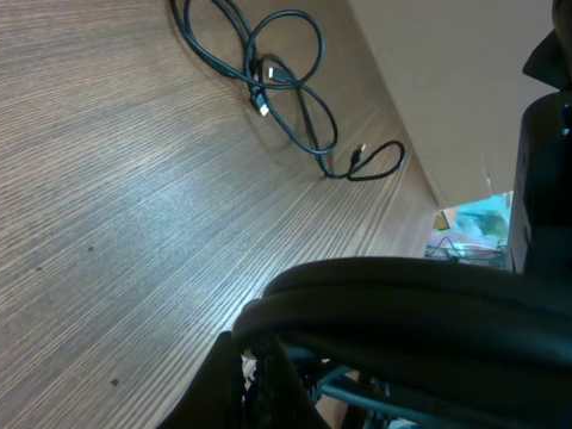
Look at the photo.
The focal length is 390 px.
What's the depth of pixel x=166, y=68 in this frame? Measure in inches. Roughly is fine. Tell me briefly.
Around 14 in.
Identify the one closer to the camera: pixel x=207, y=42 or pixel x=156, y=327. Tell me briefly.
It looks like pixel x=156, y=327 is nearer.
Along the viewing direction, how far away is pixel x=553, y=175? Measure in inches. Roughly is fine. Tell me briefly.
It's 3 in away.
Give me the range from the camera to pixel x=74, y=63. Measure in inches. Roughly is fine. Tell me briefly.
I'd say 11 in.
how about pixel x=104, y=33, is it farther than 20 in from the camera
no
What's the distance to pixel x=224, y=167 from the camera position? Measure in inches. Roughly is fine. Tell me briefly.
Maybe 15 in.
